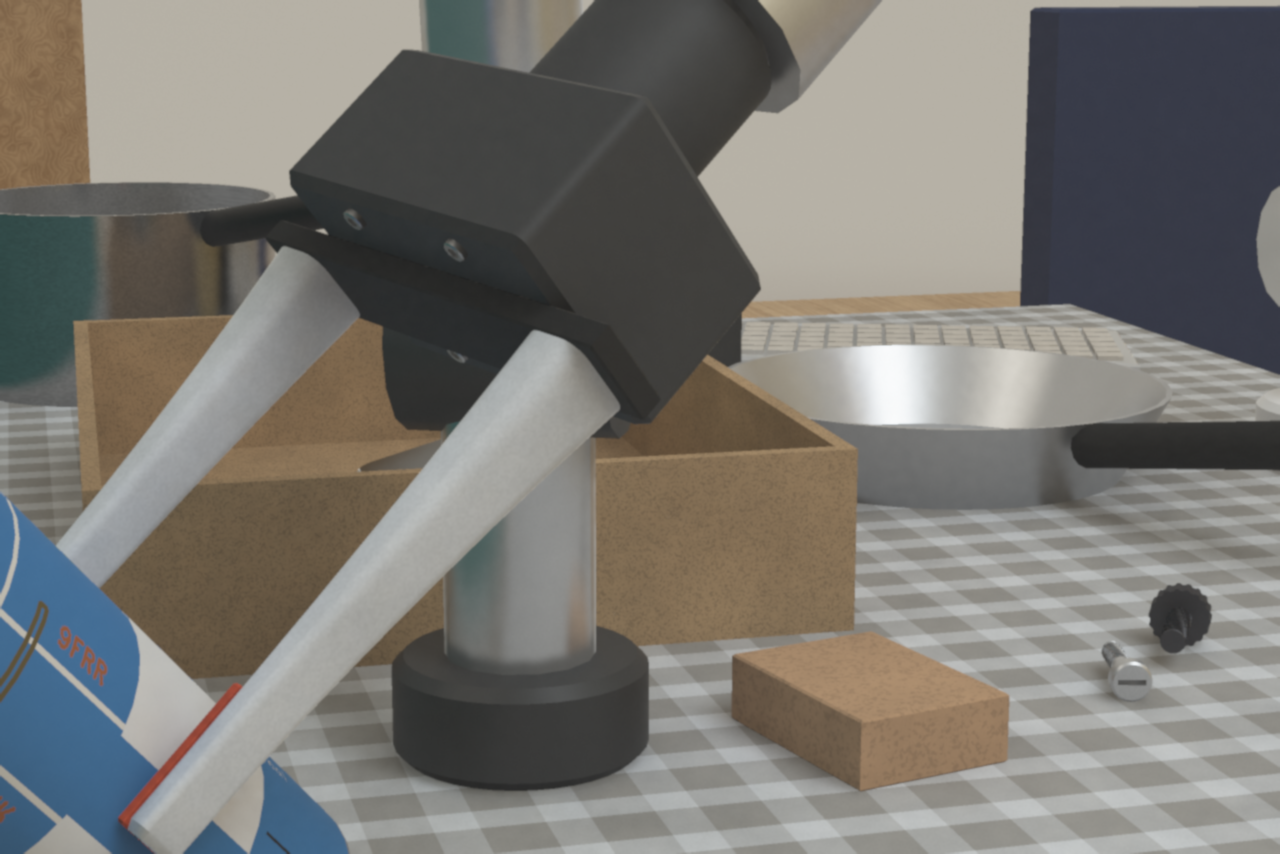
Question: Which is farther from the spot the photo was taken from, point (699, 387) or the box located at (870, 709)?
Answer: Point (699, 387)

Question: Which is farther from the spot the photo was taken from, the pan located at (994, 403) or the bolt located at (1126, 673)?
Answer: The pan

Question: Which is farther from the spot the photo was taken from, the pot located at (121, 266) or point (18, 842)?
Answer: The pot located at (121, 266)

